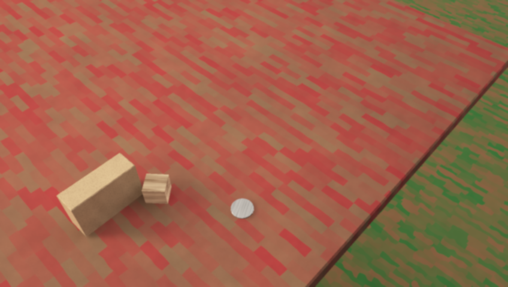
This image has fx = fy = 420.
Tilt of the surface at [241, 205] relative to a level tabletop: 0°
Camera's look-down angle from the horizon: 49°
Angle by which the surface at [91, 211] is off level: 90°
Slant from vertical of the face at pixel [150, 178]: 90°
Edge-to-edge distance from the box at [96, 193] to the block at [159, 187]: 0.4 centimeters
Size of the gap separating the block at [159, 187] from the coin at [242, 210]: 6.8 centimeters
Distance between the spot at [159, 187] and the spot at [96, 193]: 6.4 centimeters
